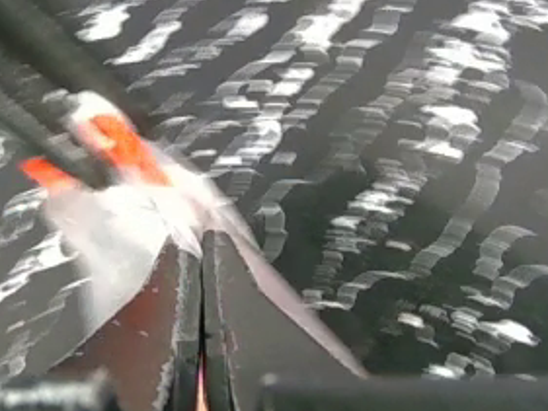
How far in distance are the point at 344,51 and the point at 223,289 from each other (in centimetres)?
47.7

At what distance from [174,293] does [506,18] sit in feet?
1.640

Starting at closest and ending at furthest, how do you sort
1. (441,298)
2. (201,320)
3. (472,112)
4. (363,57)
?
(201,320), (441,298), (472,112), (363,57)

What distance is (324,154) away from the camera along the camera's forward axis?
0.526m

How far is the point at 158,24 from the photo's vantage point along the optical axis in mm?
623

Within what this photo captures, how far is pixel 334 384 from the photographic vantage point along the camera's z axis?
0.035 metres

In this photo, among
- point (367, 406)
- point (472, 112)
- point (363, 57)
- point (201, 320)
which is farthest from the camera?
point (363, 57)

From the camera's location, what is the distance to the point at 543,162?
0.489m

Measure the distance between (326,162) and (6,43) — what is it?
382mm

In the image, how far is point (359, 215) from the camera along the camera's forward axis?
0.497 m

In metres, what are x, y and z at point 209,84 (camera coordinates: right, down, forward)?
(-0.049, -0.093, 0.578)

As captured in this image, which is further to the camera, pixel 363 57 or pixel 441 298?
pixel 363 57

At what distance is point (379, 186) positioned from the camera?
50.5 cm

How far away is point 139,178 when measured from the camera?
15.9 centimetres

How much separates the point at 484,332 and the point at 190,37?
0.321m

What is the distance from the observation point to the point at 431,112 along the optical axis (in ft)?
1.723

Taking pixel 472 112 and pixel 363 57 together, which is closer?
pixel 472 112

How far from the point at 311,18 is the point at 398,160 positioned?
0.151 m

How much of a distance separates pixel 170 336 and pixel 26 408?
6.0 centimetres

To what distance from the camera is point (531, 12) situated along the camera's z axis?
549 mm

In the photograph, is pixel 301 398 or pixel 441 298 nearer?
pixel 301 398

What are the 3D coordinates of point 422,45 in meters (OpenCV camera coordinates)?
(0.107, -0.116, 0.555)

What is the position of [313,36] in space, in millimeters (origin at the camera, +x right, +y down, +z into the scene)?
(29, -130, 582)
